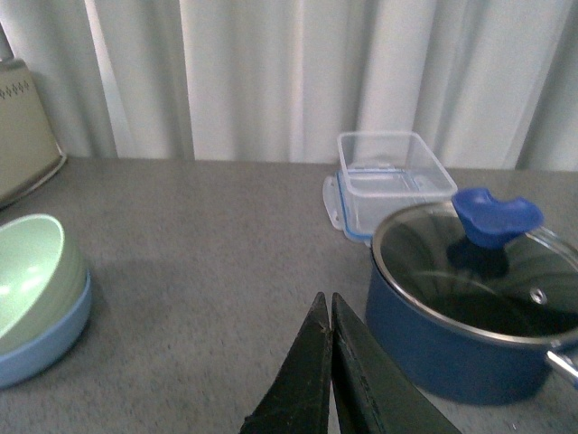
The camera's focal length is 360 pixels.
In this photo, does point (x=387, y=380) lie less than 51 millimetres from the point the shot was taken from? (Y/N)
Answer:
N.
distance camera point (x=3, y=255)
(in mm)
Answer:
334 millimetres.
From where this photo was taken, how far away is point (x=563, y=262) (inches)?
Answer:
11.1 inches.
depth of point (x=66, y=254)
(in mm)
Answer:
281 millimetres.
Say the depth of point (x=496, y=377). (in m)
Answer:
0.249 metres.
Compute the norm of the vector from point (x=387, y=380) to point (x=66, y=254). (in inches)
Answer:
11.4 inches.
